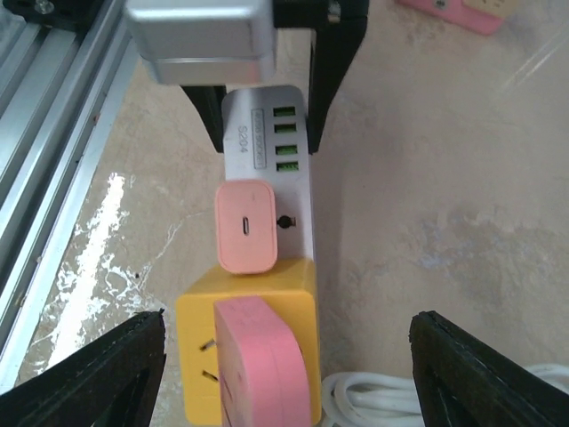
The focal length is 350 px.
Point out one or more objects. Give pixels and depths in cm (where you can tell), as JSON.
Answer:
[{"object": "light pink plug", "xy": [247, 227], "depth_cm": 15.7}, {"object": "yellow cube", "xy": [293, 285], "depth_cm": 14.5}, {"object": "aluminium rail", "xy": [53, 133], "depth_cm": 27.5}, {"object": "darker pink plug", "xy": [262, 365]}]

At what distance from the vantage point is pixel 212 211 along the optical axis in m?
0.267

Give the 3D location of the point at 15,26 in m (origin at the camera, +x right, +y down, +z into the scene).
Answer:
(-0.236, -0.162, 0.303)

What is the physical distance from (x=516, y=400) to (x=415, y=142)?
0.999ft

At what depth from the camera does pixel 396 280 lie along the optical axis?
0.271m

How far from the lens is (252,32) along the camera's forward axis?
96 millimetres

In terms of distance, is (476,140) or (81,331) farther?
(476,140)

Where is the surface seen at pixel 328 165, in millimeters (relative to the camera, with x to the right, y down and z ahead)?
(38, -40, 304)

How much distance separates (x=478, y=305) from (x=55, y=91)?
15.39 inches

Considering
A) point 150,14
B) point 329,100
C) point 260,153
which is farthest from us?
point 260,153

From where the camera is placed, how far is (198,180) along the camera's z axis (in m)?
0.276

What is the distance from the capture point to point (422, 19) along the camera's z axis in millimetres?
414

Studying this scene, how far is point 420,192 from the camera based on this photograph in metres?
0.310

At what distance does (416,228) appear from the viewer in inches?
11.57

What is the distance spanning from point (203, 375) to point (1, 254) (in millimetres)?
185

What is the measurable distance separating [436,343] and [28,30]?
0.394 m

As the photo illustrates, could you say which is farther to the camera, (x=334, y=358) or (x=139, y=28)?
(x=334, y=358)

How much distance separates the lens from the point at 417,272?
0.277 m
